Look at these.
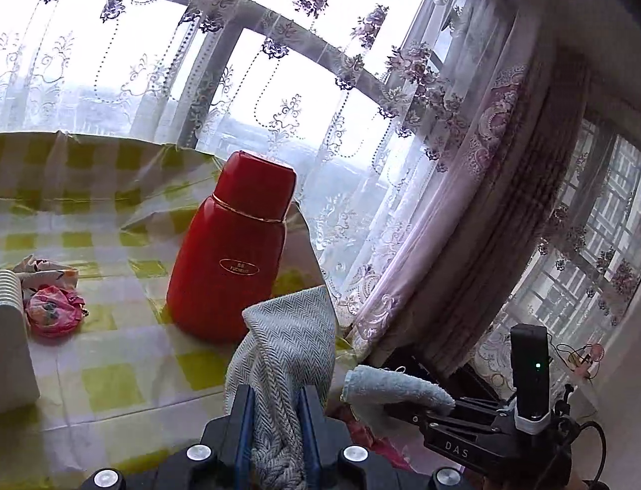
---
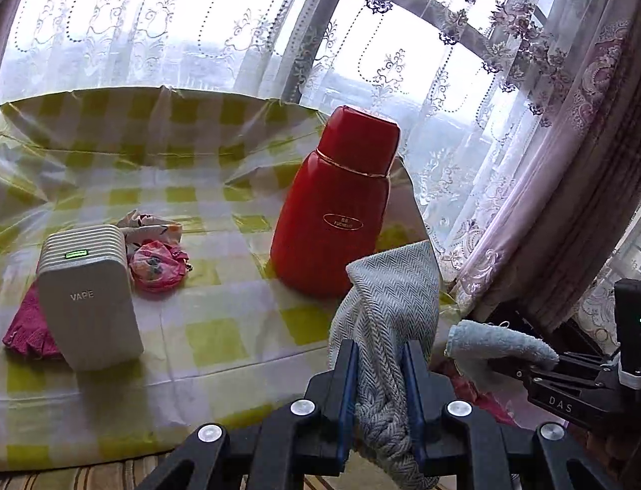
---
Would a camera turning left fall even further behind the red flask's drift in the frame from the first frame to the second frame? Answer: yes
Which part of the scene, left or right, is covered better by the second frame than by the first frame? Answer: left
